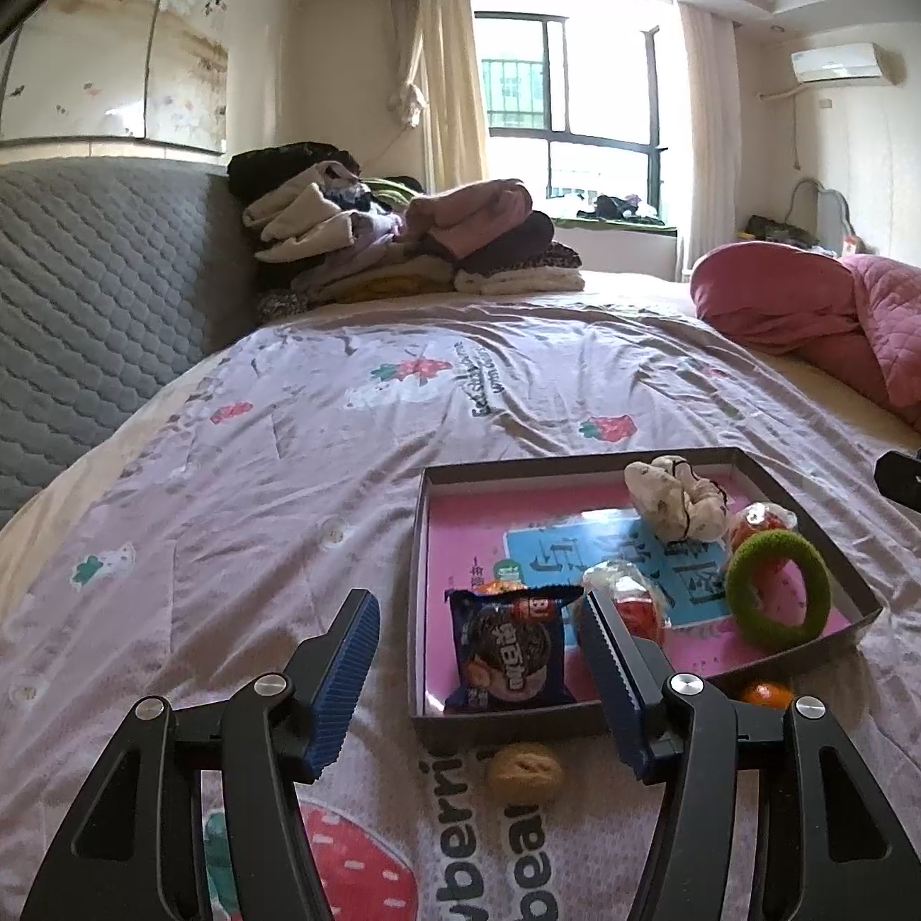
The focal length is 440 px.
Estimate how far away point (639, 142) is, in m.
2.57
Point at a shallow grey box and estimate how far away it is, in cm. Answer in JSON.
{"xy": [453, 730], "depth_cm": 18.3}
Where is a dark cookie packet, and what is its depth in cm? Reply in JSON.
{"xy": [511, 635], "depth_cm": 20.3}
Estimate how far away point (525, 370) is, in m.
0.60
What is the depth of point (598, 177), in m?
2.80
